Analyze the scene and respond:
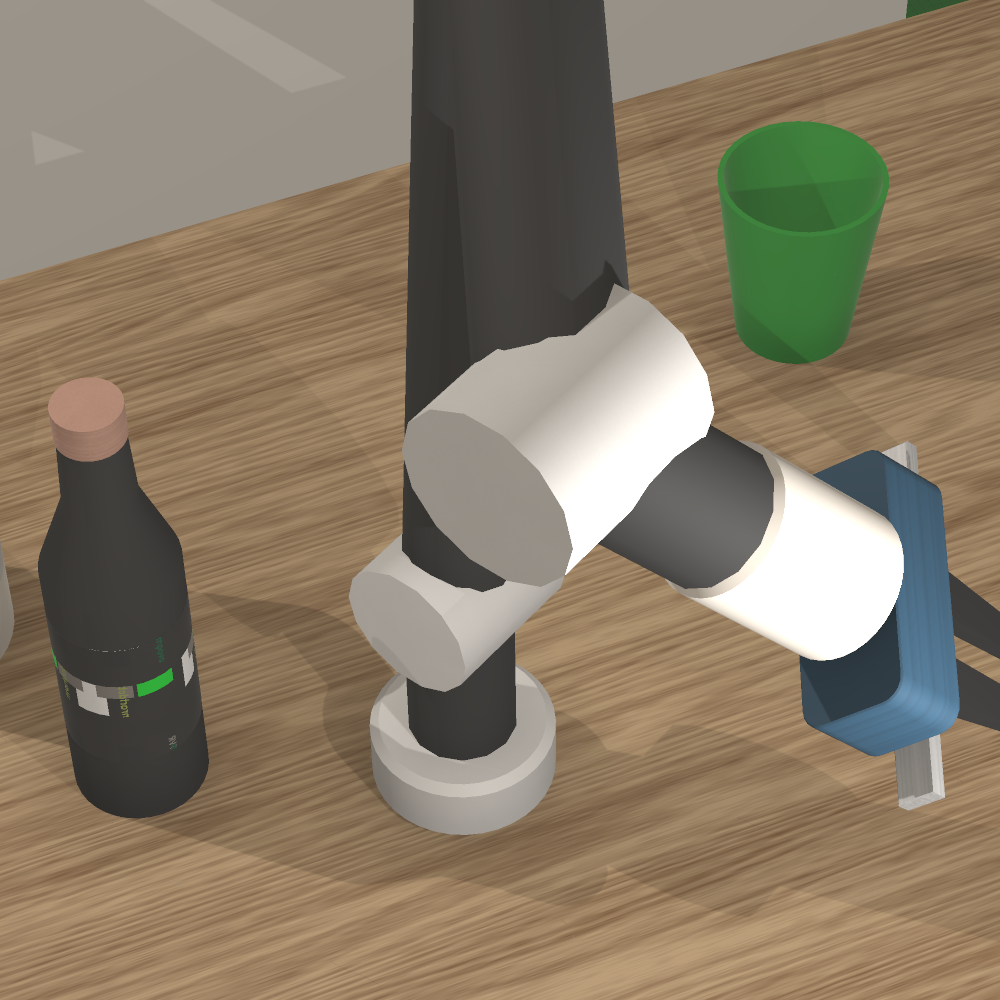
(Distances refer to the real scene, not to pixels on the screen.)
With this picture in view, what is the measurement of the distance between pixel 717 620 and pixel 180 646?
10.66 inches

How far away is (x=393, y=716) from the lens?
1.423 meters

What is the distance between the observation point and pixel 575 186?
940 mm

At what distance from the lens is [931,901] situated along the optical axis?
1395mm

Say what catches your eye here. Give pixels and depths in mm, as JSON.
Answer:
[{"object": "cup", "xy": [792, 270], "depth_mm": 1555}]

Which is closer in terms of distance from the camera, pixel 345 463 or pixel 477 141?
pixel 477 141

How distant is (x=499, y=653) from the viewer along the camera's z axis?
4.476 feet

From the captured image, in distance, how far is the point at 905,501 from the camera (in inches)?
40.78

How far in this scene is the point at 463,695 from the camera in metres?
1.373

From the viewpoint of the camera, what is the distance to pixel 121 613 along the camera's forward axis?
132.9 cm

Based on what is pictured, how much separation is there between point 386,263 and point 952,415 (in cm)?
30.1

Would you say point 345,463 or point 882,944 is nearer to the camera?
point 882,944

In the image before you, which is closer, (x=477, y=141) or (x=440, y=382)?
(x=477, y=141)

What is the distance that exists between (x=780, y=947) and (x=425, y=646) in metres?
0.203

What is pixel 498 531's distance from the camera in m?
0.931

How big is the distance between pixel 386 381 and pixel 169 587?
0.299 m

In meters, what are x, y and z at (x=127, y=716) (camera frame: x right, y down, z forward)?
(-0.158, 0.092, 1.378)

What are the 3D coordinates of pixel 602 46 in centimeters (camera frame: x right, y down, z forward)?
(3.0, -13.4, 96.4)
